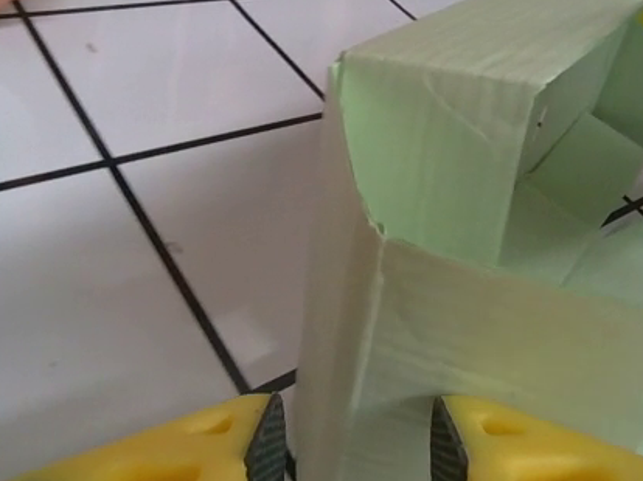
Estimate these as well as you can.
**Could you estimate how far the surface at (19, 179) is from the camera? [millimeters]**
202mm

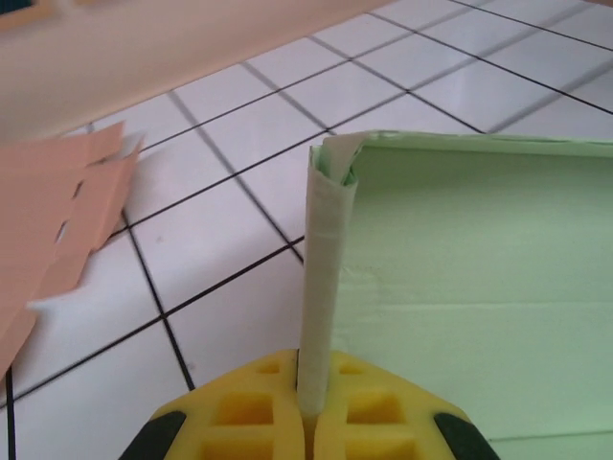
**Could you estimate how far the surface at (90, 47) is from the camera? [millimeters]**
423mm

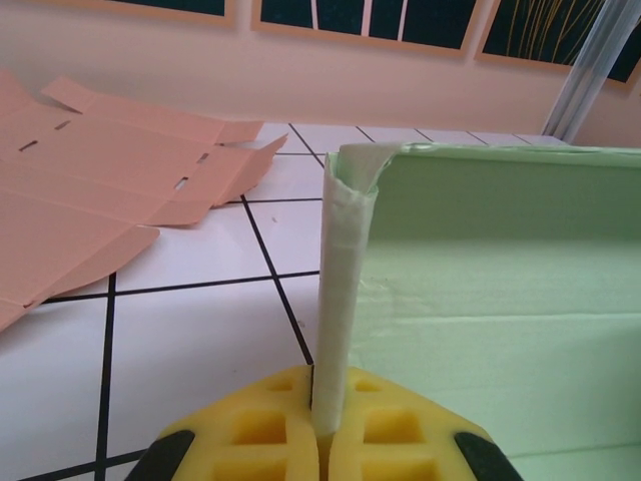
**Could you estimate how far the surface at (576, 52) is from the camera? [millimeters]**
674mm

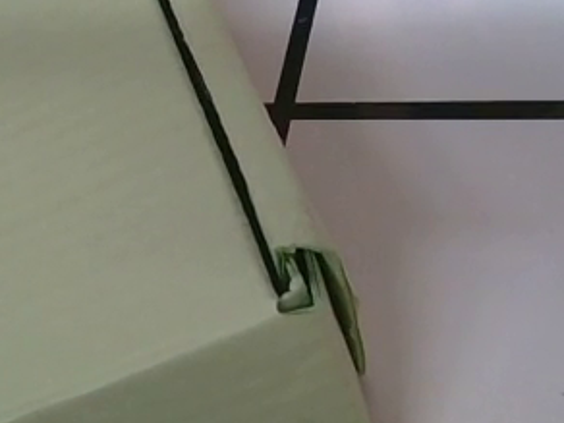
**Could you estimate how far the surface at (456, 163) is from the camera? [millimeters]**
131mm

